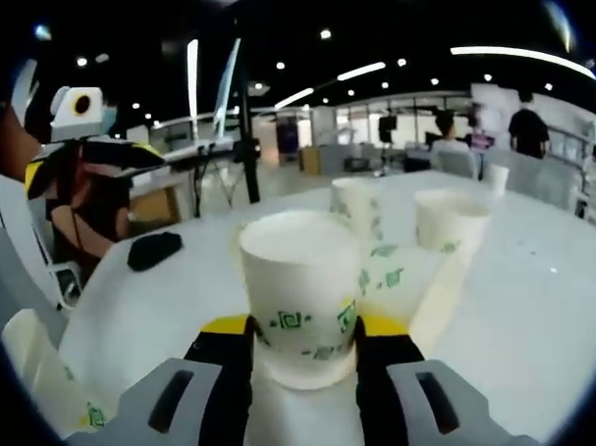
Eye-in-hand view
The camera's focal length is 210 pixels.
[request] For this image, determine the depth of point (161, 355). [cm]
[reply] Roughly 11.1 cm.
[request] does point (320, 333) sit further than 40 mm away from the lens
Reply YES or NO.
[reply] YES.
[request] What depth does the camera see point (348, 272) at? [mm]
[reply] Roughly 80 mm.
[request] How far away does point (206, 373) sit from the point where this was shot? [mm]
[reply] Roughly 50 mm.
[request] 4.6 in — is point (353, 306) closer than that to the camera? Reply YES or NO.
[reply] YES.
